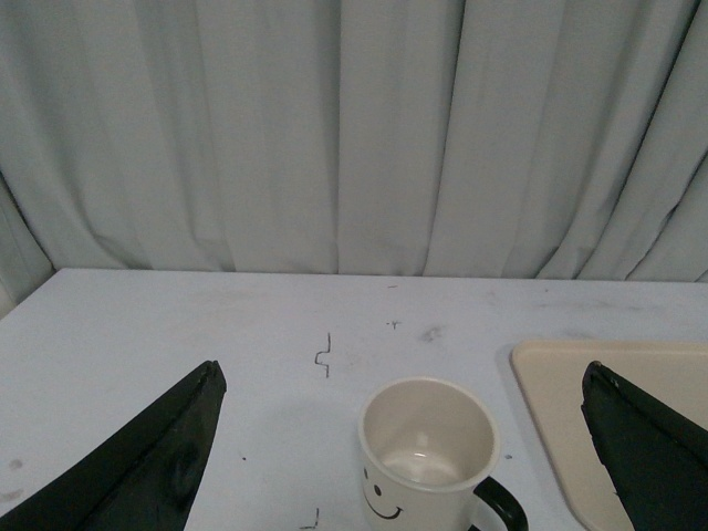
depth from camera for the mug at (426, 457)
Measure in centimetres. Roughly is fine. 38
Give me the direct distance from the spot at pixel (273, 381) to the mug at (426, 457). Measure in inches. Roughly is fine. 7
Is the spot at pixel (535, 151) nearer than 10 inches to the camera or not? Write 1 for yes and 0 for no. 0
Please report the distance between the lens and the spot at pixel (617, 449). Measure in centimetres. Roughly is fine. 9
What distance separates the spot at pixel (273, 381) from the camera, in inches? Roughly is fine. 18
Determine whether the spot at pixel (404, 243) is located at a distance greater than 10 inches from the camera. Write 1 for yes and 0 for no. 1
